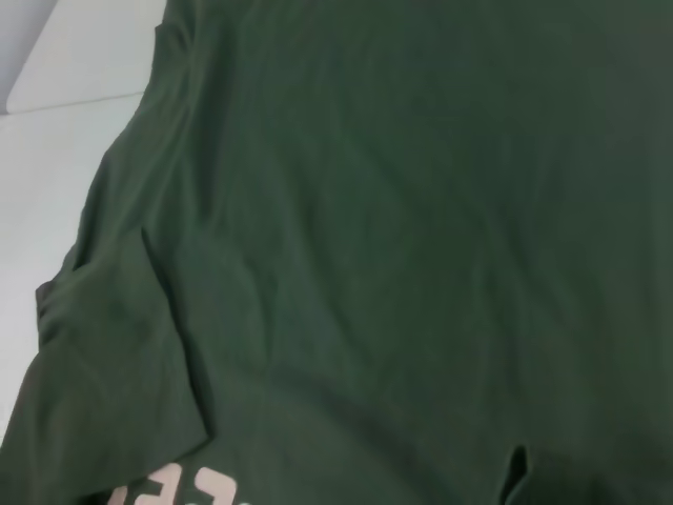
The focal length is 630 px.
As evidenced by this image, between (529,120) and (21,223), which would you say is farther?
(21,223)

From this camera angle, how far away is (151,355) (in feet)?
1.353

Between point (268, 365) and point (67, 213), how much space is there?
1.042ft

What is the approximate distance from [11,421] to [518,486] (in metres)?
0.351

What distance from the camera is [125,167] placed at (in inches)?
20.91

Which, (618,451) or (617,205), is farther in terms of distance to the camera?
(617,205)

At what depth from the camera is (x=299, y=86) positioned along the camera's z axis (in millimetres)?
457

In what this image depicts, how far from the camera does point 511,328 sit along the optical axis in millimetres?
293

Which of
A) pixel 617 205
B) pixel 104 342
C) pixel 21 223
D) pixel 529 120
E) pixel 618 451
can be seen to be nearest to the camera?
pixel 618 451

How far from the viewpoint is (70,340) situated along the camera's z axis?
0.443 metres

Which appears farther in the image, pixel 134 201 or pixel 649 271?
pixel 134 201

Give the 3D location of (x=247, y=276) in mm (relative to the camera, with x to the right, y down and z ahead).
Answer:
(-60, 13, 402)

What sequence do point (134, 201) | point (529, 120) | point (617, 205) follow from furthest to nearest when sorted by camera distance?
1. point (134, 201)
2. point (529, 120)
3. point (617, 205)

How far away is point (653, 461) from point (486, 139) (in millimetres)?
181

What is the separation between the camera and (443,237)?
336 mm

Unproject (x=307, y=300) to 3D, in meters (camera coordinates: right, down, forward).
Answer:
(-0.020, 0.026, 0.367)

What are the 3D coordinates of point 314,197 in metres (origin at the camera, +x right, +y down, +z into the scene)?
(-0.018, -0.037, 0.400)

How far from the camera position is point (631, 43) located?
0.325 m

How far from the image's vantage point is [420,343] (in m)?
0.316

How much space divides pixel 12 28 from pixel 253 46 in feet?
1.533

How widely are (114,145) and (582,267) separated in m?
0.420

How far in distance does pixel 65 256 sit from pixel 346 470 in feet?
1.101

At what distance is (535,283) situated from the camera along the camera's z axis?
296 mm
